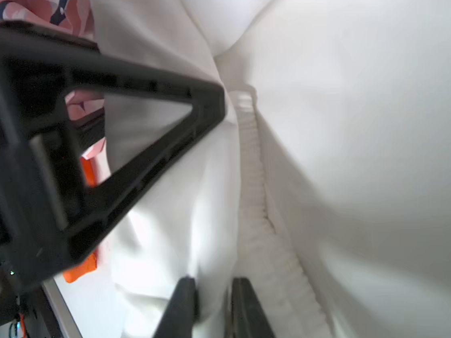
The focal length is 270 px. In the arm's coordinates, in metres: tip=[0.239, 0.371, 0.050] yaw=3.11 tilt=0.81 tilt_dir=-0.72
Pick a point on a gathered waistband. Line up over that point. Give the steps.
Gathered waistband: pixel (258, 191)
Where the gripper would land: (213, 291)
Error right in the image ≈ -0.002 m
Error up in the image ≈ 0.028 m
Image right, in the arm's axes = (cos(yaw), sin(yaw)) = (cos(3.11), sin(3.11)) = (-1.000, 0.032)
Image up, in the arm's axes = (-sin(yaw), cos(yaw)) = (-0.032, -1.000)
Move = error right · image right + error up · image up = -0.002 · (-1.000, 0.032) + 0.028 · (-0.032, -1.000) = (0.001, -0.028) m
Goal = tip + move = (0.239, 0.371) + (0.001, -0.028) = (0.240, 0.343) m
Distance to move = √(0.001² + (-0.028)²) = 0.028 m
Lined up to begin with (within 0.02 m)? 0.028 ≥ 0.02, so no
